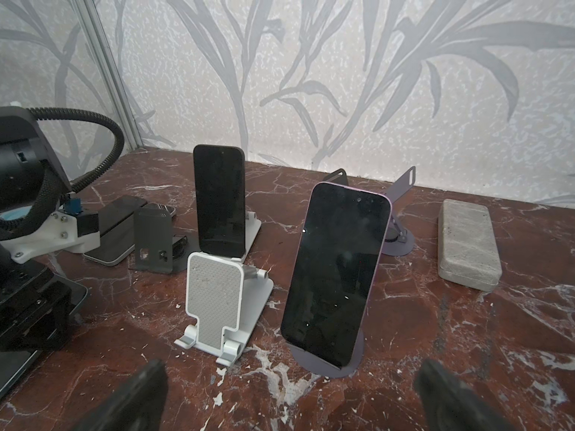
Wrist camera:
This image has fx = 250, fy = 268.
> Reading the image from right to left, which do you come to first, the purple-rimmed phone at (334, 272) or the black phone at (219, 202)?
the purple-rimmed phone
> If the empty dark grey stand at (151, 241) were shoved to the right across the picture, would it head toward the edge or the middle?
the middle
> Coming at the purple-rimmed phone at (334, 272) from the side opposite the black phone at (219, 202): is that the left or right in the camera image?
right
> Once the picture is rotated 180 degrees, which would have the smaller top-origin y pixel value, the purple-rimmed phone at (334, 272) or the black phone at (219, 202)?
the purple-rimmed phone
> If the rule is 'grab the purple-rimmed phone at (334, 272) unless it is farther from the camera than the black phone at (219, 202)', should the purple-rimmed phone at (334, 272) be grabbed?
yes
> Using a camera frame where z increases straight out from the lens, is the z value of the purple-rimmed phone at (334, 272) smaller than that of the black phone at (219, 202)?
yes
